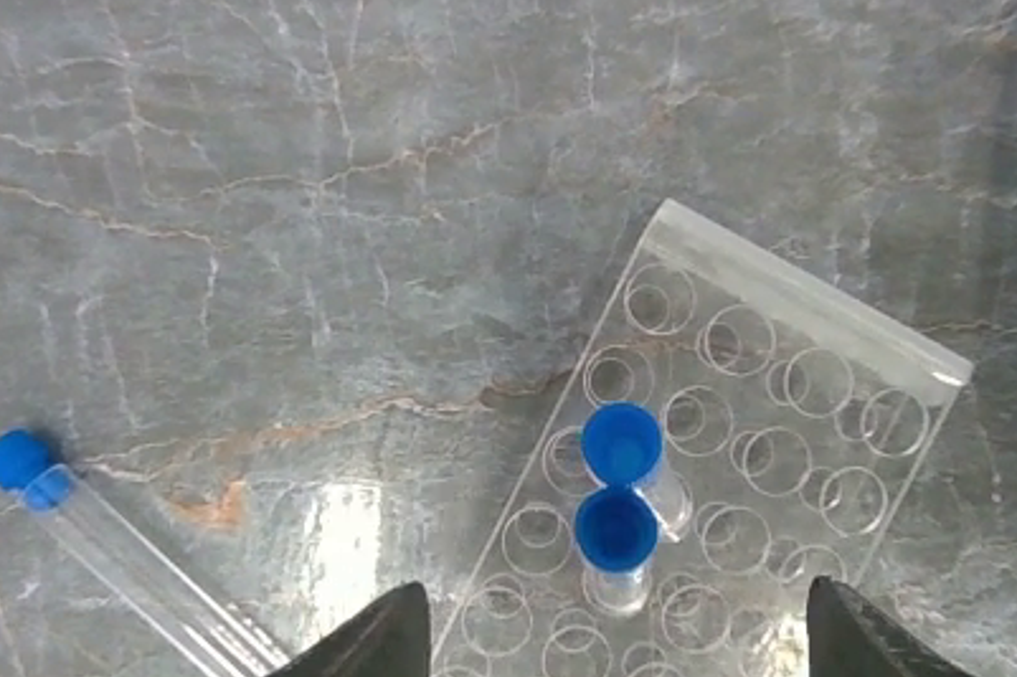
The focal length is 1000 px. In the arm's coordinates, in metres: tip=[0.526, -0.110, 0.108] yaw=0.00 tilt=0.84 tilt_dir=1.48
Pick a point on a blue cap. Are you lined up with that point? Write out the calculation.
Blue cap: at (625, 432)
Where the gripper would land if lowered straight down: (587, 548)
Offset right in the picture ≈ 0.002 m
Offset up in the picture ≈ 0.027 m
Picture right, in the arm's axes = (cos(yaw), sin(yaw)) = (cos(0.00), sin(0.00)) = (1.000, 0.000)
Picture up, in the arm's axes = (-sin(yaw), cos(yaw)) = (0.000, 1.000)
Move = offset right × picture right + offset up × picture up = 0.002 × (1.000, 0.000) + 0.027 × (0.000, 1.000) = (0.002, 0.027) m
New position = tip + move = (0.526, -0.110) + (0.002, 0.027) = (0.528, -0.083) m
Length of the move = √(0.002² + 0.027²) = 0.027 m
Lined up (within 0.02 m)? 0.027 ≥ 0.02, so no
